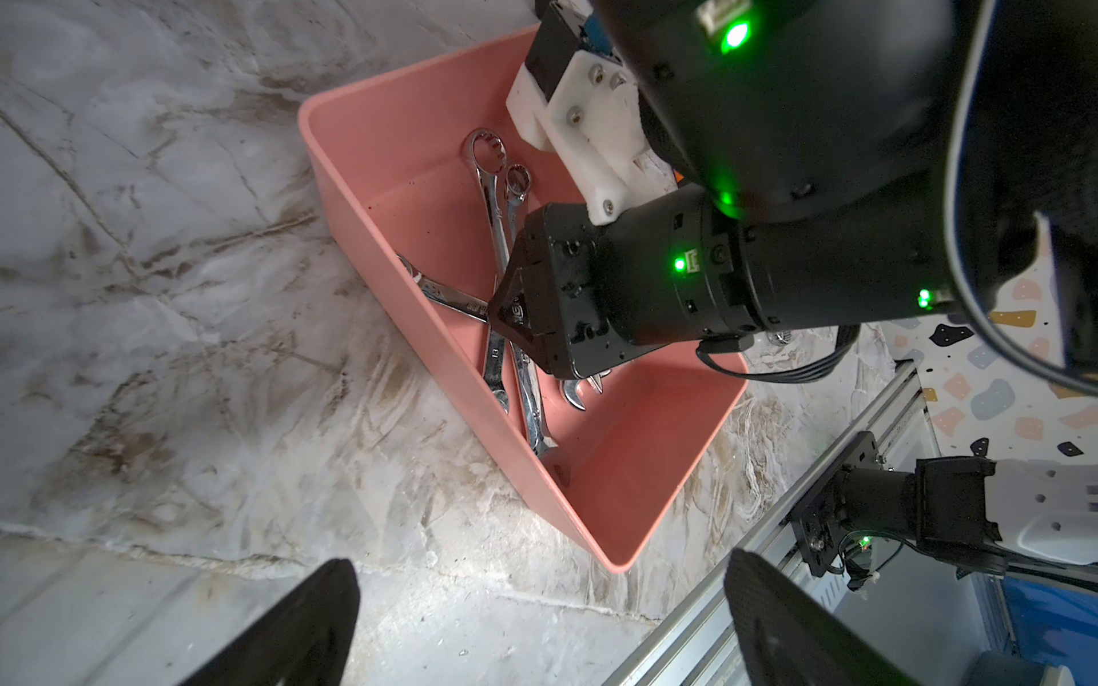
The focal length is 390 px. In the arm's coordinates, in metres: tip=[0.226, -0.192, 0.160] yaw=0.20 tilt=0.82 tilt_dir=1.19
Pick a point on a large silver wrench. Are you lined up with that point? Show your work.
Large silver wrench: pixel (486, 175)
Where the gripper would land if it went straight down: (412, 498)
Offset right in the image ≈ 0.030 m
Offset up in the image ≈ 0.190 m
Image right, in the arm's axes = (cos(yaw), sin(yaw)) = (cos(0.20), sin(0.20)) = (0.980, 0.199)
Image up, in the arm's axes = (-sin(yaw), cos(yaw)) = (-0.199, 0.980)
Move = offset right · image right + offset up · image up = 0.030 · (0.980, 0.199) + 0.190 · (-0.199, 0.980) = (-0.008, 0.192) m
Target = tip + move = (0.226, -0.192) + (-0.008, 0.192) = (0.218, 0.000) m
Length of the move = √((-0.008)² + 0.192²) = 0.192 m
Lined up (within 0.02 m)? 0.192 ≥ 0.02, so no
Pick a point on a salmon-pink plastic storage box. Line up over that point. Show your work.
Salmon-pink plastic storage box: pixel (386, 130)
Where the gripper would land if it went straight down: (412, 498)
Offset right in the image ≈ -0.035 m
Offset up in the image ≈ 0.165 m
Image right, in the arm's axes = (cos(yaw), sin(yaw)) = (cos(0.20), sin(0.20)) = (0.980, 0.199)
Image up, in the arm's axes = (-sin(yaw), cos(yaw)) = (-0.199, 0.980)
Move = offset right · image right + offset up · image up = -0.035 · (0.980, 0.199) + 0.165 · (-0.199, 0.980) = (-0.067, 0.155) m
Target = tip + move = (0.226, -0.192) + (-0.067, 0.155) = (0.159, -0.037) m
Length of the move = √((-0.067)² + 0.155²) = 0.169 m
Lined up to begin with (within 0.02 m)? 0.169 ≥ 0.02, so no
